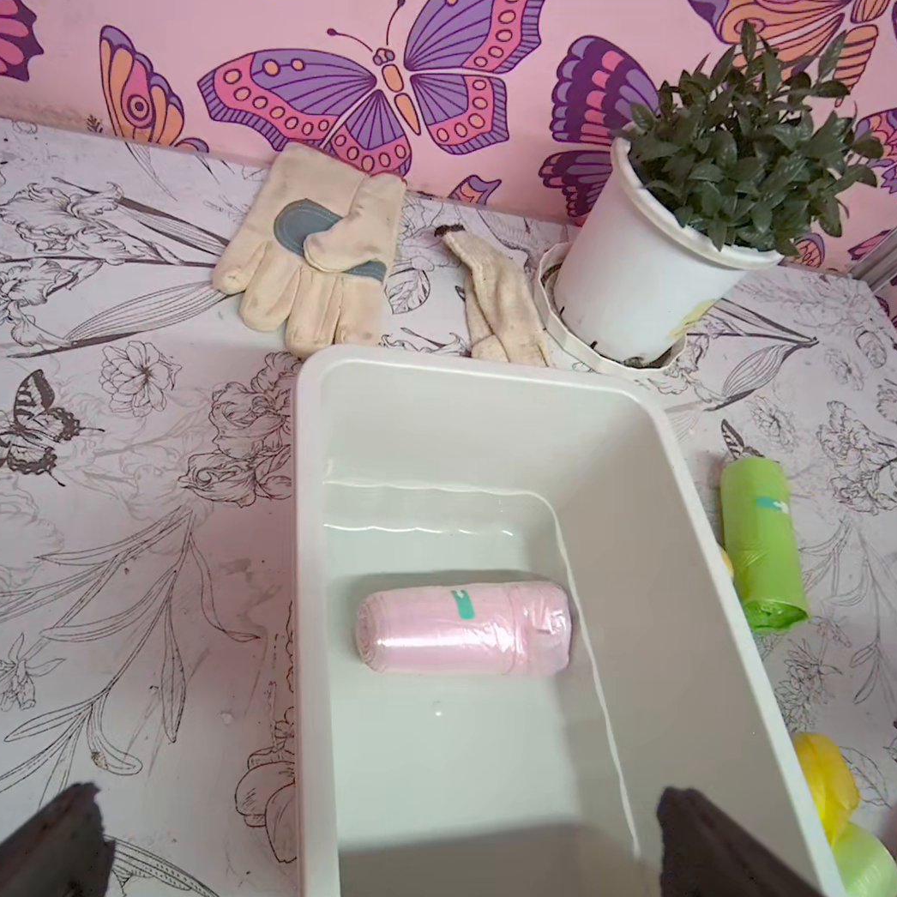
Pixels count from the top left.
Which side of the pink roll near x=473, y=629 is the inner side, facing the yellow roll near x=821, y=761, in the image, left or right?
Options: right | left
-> right
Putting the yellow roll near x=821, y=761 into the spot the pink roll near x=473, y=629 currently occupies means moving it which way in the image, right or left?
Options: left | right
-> left
